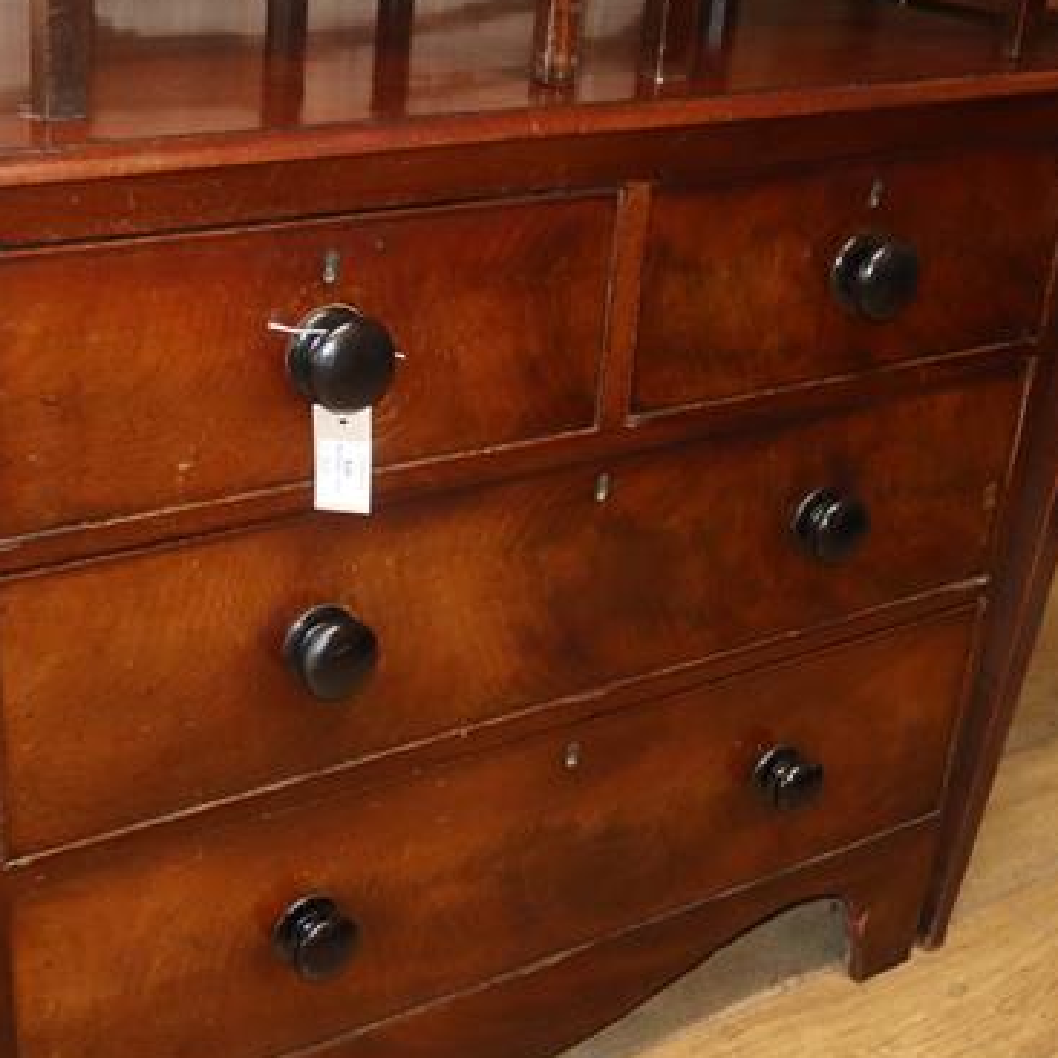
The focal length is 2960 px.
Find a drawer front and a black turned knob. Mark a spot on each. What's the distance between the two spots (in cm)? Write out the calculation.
Drawer front: pixel (462, 603), depth ≈ 226.9 cm
Black turned knob: pixel (341, 358), depth ≈ 203.1 cm
Offset across the image ≈ 18.4 cm
Depth offset = 226.9 - 203.1 = 23.8 cm
Straight-line distance = sqrt(offset across the image^2 + depth offset^2) = sqrt(18.4^2 + 23.8^2) = 30.1 cm
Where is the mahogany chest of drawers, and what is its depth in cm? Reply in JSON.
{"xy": [436, 658], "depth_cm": 227.8}
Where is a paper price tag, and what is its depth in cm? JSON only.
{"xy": [344, 459], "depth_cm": 210.6}
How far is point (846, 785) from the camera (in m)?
2.709
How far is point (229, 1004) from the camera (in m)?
2.323
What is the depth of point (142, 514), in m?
2.054
